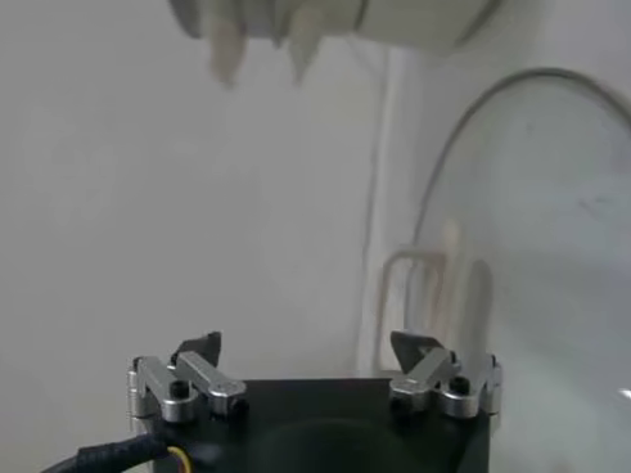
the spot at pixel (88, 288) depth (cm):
64.5
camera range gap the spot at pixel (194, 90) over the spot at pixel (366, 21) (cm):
32.4
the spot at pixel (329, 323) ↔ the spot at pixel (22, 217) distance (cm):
51.0
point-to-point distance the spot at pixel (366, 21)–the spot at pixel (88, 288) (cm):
57.9
